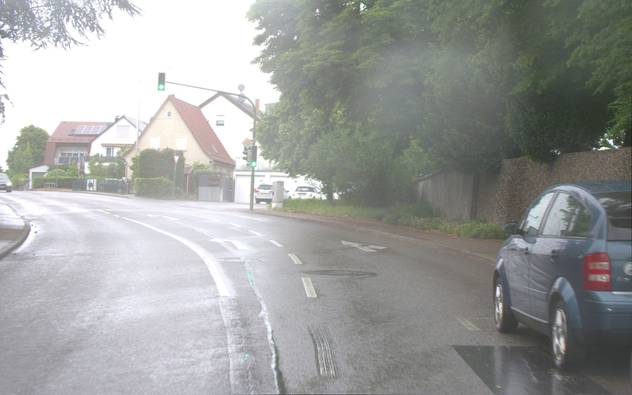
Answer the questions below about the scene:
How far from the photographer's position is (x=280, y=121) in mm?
62748

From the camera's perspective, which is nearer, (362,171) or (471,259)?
(471,259)

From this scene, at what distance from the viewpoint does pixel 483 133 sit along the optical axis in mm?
35321

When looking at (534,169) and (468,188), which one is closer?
(534,169)

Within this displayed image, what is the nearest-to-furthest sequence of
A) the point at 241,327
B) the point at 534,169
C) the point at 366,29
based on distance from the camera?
the point at 241,327
the point at 534,169
the point at 366,29

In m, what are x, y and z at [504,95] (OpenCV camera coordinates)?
(5.54, -2.82, 32.73)

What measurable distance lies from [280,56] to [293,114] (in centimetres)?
1936

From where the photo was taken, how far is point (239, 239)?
28495 mm

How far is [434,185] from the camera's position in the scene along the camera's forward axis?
169ft

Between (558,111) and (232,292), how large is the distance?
1311 centimetres

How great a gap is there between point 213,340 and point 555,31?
1530 cm

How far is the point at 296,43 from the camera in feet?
135

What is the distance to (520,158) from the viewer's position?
107ft

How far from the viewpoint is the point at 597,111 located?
25567 millimetres

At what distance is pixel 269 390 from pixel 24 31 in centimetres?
2519

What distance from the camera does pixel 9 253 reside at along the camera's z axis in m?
20.7

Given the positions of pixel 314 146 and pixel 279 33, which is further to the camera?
pixel 314 146

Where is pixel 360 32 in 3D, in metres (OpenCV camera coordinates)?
(1.56, -5.32, 37.53)

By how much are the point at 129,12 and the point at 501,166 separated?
11.9 metres

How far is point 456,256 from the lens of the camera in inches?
921

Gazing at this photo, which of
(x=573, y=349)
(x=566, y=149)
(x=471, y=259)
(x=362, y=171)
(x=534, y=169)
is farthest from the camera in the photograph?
(x=362, y=171)

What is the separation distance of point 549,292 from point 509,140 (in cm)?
2480

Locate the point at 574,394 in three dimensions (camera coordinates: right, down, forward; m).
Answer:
(2.03, 1.55, 8.78)
